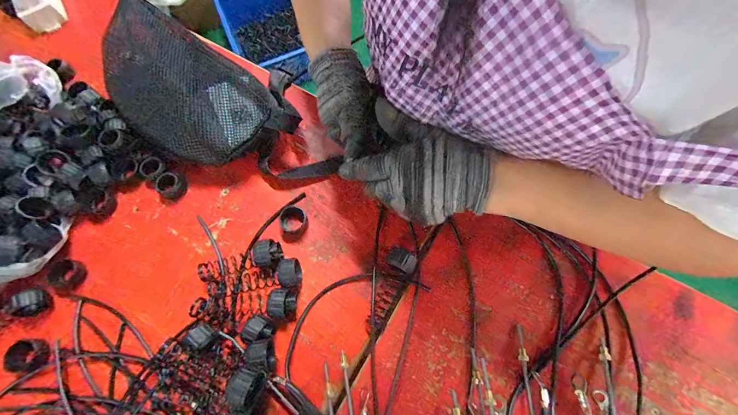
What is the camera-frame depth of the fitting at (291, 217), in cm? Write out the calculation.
Edge pixels: (278, 219), (307, 220)
Actual size parallel to the image plane ≈ 3.4 cm
Apparent size = √((307 − 278)² + (220 − 219)²) = 29 px
Focal length ≈ 310 px
Depth = focal length × actual size / apparent size = 310 × 3.4 / 29 = 36.3 cm
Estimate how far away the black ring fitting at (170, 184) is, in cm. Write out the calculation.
Edge pixels: (153, 185), (187, 185)
Actual size parallel to the image plane ≈ 4.3 cm
Apparent size = 187 − 153 = 34 px
Depth = focal length × actual size / apparent size = 310 × 4.3 / 34 = 39.2 cm
